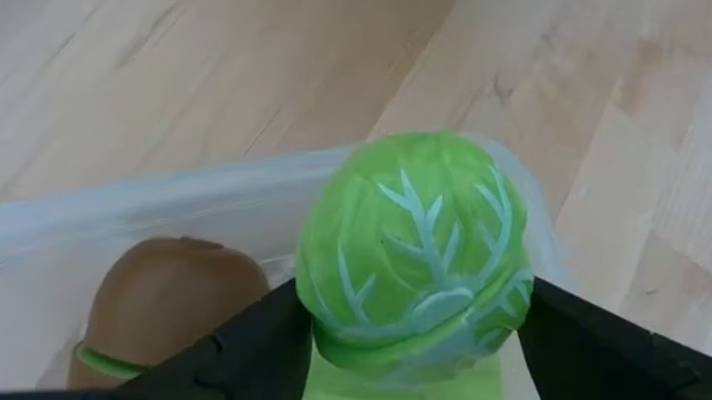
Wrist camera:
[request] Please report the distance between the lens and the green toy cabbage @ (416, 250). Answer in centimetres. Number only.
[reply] 7.9
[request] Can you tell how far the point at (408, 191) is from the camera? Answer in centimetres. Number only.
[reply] 8.1
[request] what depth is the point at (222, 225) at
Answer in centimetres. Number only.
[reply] 17.5
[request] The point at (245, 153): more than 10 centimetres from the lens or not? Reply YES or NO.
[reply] YES
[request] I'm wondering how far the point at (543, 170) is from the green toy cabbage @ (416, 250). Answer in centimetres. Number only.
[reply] 15.5
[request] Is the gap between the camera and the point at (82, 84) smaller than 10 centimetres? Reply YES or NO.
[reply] NO
